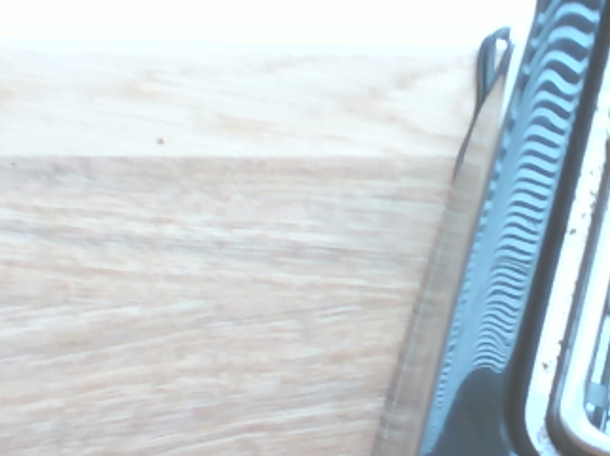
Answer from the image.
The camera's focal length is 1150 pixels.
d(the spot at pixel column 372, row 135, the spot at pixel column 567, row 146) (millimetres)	174
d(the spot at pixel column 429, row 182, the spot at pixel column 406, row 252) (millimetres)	27
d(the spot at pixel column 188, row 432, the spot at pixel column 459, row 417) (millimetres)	160
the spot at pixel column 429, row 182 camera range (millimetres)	373
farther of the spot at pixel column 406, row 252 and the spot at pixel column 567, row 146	spot at pixel column 406, row 252
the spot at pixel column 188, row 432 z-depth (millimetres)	336
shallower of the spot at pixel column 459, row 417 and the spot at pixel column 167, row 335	spot at pixel column 459, row 417
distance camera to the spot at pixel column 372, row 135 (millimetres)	379
